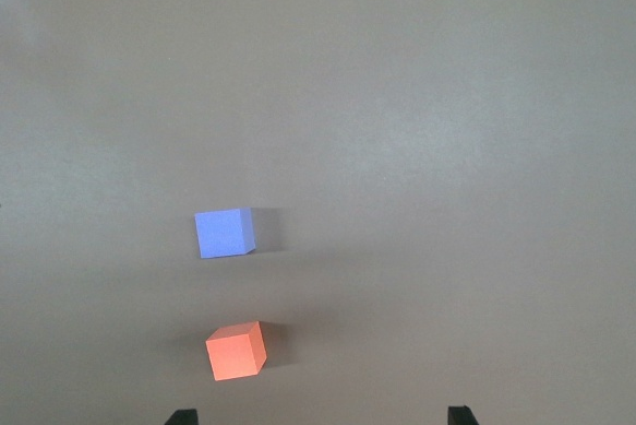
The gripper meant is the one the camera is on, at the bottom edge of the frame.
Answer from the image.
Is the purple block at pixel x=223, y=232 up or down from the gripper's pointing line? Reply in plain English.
In the tool frame, pointing straight at the purple block at pixel x=223, y=232 requires the gripper to move up.
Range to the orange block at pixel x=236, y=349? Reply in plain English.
That's 580 millimeters.
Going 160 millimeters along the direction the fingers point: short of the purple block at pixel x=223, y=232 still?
Yep.
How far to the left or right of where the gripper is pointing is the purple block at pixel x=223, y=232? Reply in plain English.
Roughly 153 millimeters left for the purple block at pixel x=223, y=232.
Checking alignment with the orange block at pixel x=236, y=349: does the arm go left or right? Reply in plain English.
Easy: left.
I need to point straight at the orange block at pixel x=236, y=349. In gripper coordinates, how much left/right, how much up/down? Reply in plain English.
The in-plane displacement from the gripper axis to the orange block at pixel x=236, y=349 amounts to 145 millimeters left and 110 millimeters down.
